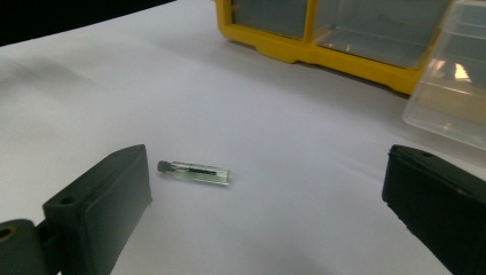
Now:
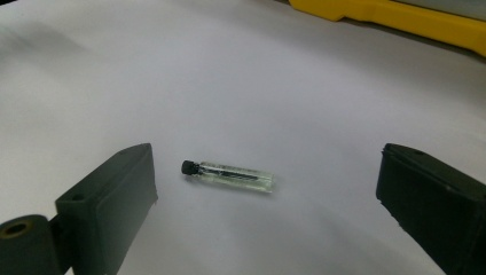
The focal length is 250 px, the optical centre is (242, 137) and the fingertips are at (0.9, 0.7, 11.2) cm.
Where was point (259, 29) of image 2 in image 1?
[231, 68]
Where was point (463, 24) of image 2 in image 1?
[378, 67]
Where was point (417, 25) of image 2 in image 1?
[349, 67]
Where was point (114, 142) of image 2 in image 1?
[105, 149]
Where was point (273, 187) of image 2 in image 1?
[228, 180]
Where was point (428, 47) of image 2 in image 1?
[359, 83]
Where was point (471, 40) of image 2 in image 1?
[386, 79]
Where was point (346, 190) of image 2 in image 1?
[288, 183]
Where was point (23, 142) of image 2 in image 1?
[23, 149]
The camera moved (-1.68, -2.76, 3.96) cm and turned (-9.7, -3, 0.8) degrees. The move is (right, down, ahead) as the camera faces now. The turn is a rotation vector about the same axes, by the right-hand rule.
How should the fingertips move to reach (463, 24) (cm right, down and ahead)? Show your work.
Match in image 1: (378, 67)
Lens distortion: small
With the camera's turn undone = (378, 67) rotated by (9.7, 3, -0.8) degrees = (404, 13)
Disparity in x = 404 - 463 = -59 px
Pixels from centre = 404 - 242 = 162 px
Depth = (focal length * move right - pixels from centre * move ahead) / disparity = (250 * (-1.68) - 162 * 3.96) / (-59) = (-420 - 641.52) / (-59) = -1061.52 / (-59) = 18.0 cm
Right of the camera = (x - centre x) * depth / focal length = (463 - 242) * 18.0 / 250 = 15.9 cm
Down from the camera = (y - centre y) * depth / focal length = (24 - 137) * 18.0 / 250 = -8.1 cm
Offset = (right, down, depth) - fingertips = (15.9, -8.1, 18.0) - (0.9, 0.7, 11.2) = (15.0, -8.8, 6.8) cm
Between the fingers? no
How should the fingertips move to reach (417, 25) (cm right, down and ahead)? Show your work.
Match in image 1: (349, 67)
Lens distortion: small
With the camera's turn undone = (349, 67) rotated by (9.7, 3, -0.8) degrees = (371, 14)
Disparity in x = 371 - 417 = -46 px
Pixels from centre = 371 - 242 = 129 px
Depth = (focal length * move right - pixels from centre * move ahead) / disparity = (250 * (-1.68) - 129 * 3.96) / (-46) = (-420 - 510.84) / (-46) = -930.84 / (-46) = 20.2 cm
Right of the camera ~ 14.3 cm
Down from the camera ~ -9.1 cm
Offset = (right, down, depth) - fingertips = (14.3, -9.1, 20.2) - (0.9, 0.7, 11.2) = (13.4, -9.8, 9.0) cm
Between the fingers? no
